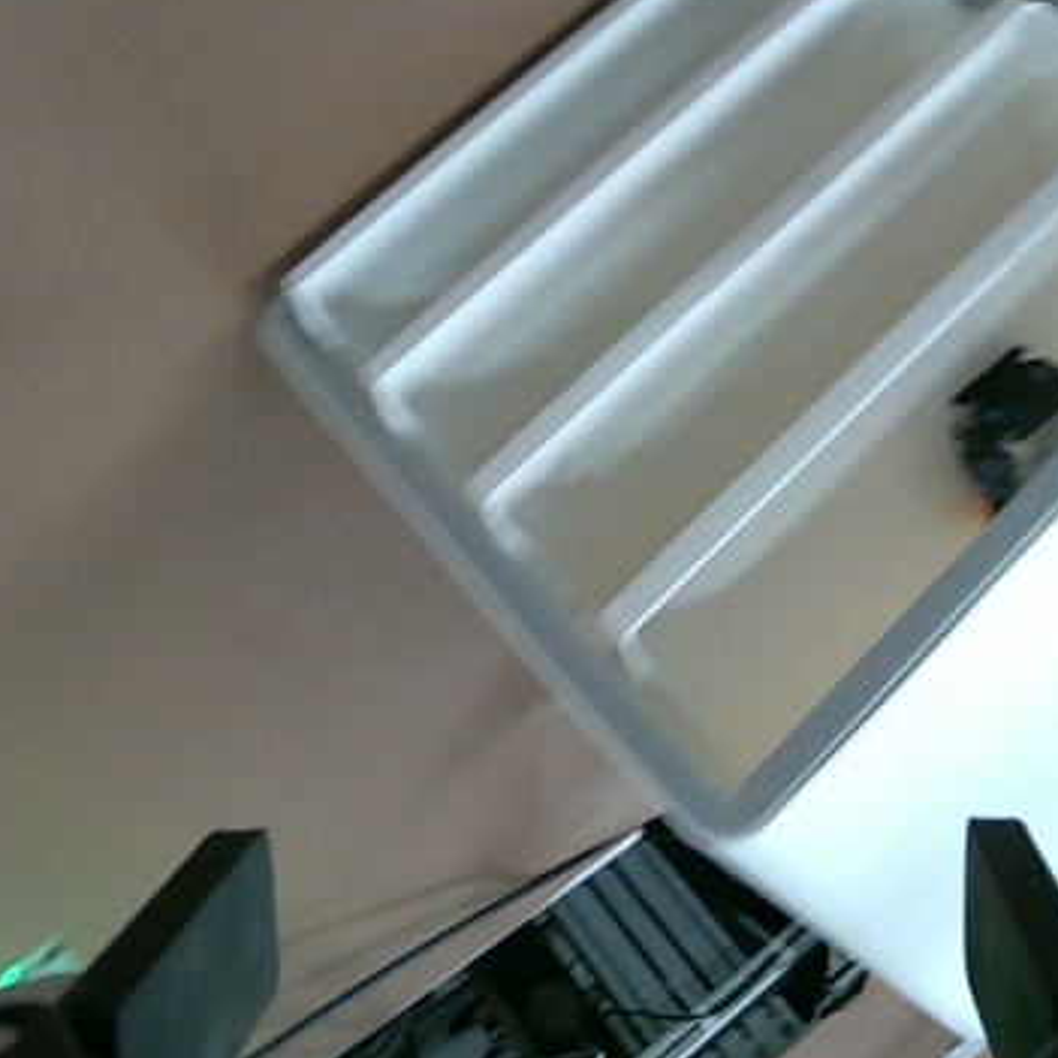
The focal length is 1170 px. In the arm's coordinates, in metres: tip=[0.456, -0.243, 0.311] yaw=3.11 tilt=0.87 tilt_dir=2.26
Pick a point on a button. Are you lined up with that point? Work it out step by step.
Button: at (1014, 417)
Spot straight below the gripper: (28, 102)
Gap right in the picture: about 0.200 m
Gap up in the picture: about -0.083 m
Picture right, in the arm's axes = (cos(yaw), sin(yaw)) = (cos(3.11), sin(3.11)) = (-1.000, 0.032)
Picture up, in the arm's axes = (-sin(yaw), cos(yaw)) = (-0.032, -1.000)
Move = gap right * picture right + gap up * picture up = 0.200 * (-1.000, 0.032) + (-0.083) * (-0.032, -1.000) = (-0.197, 0.089) m
Goal = tip + move = (0.456, -0.243) + (-0.197, 0.089) = (0.259, -0.154) m
Length of the move = sqrt((-0.197)^2 + 0.089^2) = 0.216 m
Lined up (within 0.02 m)? 0.216 >= 0.02, so no
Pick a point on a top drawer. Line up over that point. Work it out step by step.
Top drawer: at (932, 486)
Spot straight below the gripper: (28, 102)
Gap right in the picture: about 0.179 m
Gap up in the picture: about -0.107 m
Picture right, in the arm's axes = (cos(yaw), sin(yaw)) = (cos(3.11), sin(3.11)) = (-1.000, 0.032)
Picture up, in the arm's axes = (-sin(yaw), cos(yaw)) = (-0.032, -1.000)
Move = gap right * picture right + gap up * picture up = 0.179 * (-1.000, 0.032) + (-0.107) * (-0.032, -1.000) = (-0.176, 0.113) m
Goal = tip + move = (0.456, -0.243) + (-0.176, 0.113) = (0.280, -0.130) m
Length of the move = sqrt((-0.176)^2 + 0.113^2) = 0.209 m
Already lined up (within 0.02 m)? 0.209 >= 0.02, so no
